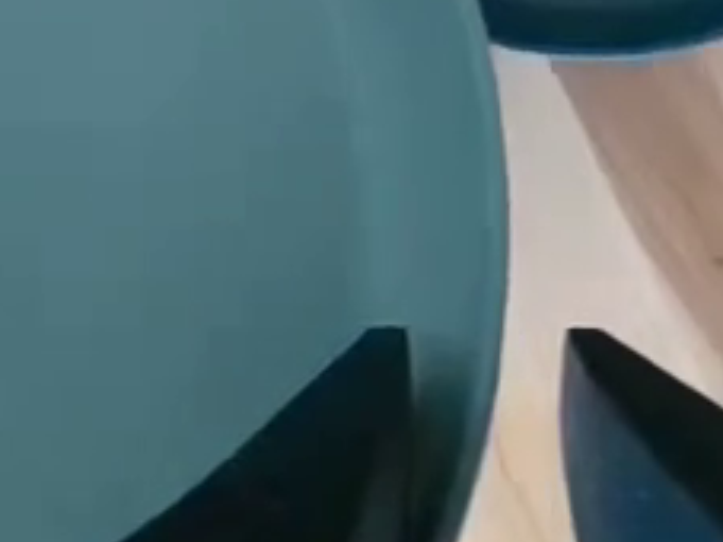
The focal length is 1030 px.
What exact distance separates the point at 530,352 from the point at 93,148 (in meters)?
0.193

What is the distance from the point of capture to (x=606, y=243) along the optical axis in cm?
27.7

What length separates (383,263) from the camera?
11.6cm

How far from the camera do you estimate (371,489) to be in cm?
7.2

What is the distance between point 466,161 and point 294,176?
2.5cm

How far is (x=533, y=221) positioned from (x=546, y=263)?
0.012 meters

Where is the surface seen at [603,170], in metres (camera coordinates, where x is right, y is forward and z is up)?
(0.065, 0.272, 0.027)

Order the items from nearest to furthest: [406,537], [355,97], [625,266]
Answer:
[406,537], [355,97], [625,266]

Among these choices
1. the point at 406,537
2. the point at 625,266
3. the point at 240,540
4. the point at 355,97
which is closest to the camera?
the point at 240,540

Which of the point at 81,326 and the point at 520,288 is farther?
the point at 520,288

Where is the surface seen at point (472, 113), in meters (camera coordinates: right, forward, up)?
(0.011, 0.103, 0.016)

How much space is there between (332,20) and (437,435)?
0.159 ft

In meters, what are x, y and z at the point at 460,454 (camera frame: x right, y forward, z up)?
(0.010, 0.100, -0.017)

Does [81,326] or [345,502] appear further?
[81,326]

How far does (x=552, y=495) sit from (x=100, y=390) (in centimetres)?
20.7

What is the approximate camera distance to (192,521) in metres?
0.067

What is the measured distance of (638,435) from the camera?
8.0cm

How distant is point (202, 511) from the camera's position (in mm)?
68

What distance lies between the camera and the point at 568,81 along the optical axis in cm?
26.9

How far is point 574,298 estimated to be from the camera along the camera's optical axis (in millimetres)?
287

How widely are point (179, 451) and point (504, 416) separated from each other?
0.638ft

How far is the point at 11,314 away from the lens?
0.436 ft

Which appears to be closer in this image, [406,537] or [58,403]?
[406,537]
